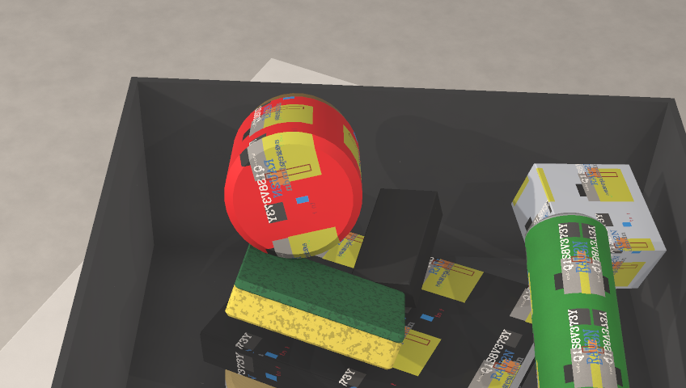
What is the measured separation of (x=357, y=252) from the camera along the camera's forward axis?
0.846 meters

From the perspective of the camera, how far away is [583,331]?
0.680 metres

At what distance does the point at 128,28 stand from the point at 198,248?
1693 millimetres

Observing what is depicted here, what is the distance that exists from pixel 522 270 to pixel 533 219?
14.1 centimetres

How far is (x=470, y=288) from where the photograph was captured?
811 mm

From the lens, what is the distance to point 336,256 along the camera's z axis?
84.3 cm

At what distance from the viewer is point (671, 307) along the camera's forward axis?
0.826m

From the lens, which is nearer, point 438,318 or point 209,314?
point 438,318

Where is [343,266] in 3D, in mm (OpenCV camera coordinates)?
(0, 52, 834)

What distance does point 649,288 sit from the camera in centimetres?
88.3

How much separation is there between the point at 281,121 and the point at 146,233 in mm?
222

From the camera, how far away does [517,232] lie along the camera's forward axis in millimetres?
941

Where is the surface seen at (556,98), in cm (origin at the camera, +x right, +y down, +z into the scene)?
(15.6, -7.0, 85.0)

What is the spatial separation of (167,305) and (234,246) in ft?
0.267

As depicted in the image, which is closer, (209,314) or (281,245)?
(281,245)

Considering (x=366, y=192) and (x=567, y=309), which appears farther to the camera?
(x=366, y=192)

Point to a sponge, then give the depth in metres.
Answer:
(320, 306), 0.709 metres

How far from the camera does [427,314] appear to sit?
791 millimetres
